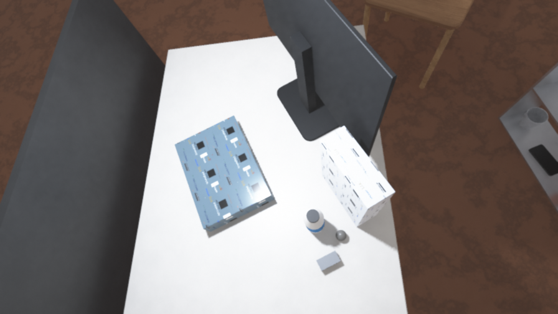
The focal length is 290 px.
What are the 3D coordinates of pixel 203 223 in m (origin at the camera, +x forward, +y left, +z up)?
(0.763, 0.198, -0.175)

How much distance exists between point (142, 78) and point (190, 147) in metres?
0.378

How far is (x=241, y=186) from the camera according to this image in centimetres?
78.4

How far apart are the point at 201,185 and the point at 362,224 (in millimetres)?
445

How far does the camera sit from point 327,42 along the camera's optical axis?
542mm

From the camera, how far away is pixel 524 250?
1269 millimetres

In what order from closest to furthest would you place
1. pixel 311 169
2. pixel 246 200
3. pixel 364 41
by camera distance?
pixel 364 41 < pixel 246 200 < pixel 311 169

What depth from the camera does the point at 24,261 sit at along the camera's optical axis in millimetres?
587

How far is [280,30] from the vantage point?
32.02 inches

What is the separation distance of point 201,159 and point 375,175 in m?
0.499

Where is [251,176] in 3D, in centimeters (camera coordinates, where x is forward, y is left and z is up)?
(79.0, 7.6, -5.4)

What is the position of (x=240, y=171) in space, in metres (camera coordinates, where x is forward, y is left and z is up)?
(0.801, 0.106, -0.039)

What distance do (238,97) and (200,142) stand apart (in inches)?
8.24

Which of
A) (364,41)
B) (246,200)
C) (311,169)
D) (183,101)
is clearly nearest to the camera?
(364,41)

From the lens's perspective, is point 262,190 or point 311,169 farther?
point 311,169

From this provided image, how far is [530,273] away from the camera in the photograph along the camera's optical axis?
4.051 ft

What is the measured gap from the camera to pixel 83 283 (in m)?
0.723

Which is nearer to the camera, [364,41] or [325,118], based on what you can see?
[364,41]

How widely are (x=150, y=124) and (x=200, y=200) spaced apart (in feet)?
1.441

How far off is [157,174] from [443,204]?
1.281 m

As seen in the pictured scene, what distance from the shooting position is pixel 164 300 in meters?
0.759

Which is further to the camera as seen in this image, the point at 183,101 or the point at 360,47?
the point at 183,101

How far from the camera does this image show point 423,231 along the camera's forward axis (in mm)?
1361
